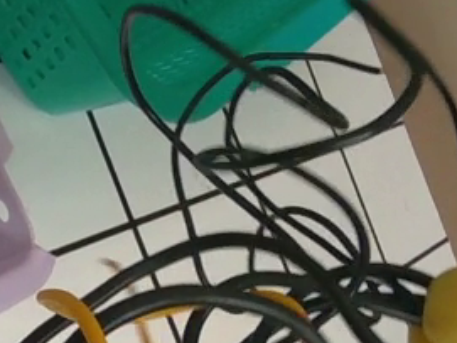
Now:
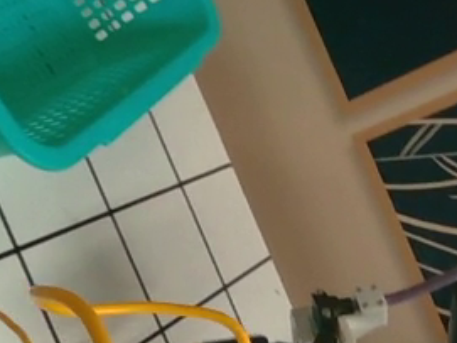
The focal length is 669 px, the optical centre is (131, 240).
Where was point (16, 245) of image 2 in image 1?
[131, 218]
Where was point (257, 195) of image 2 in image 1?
[430, 160]
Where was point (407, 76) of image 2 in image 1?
out of view
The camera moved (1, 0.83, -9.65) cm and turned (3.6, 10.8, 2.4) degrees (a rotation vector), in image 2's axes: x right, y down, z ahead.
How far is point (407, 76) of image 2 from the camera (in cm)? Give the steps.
Same point in image 1: out of view, so can't triangulate
Estimated depth ≈ 60.4 cm
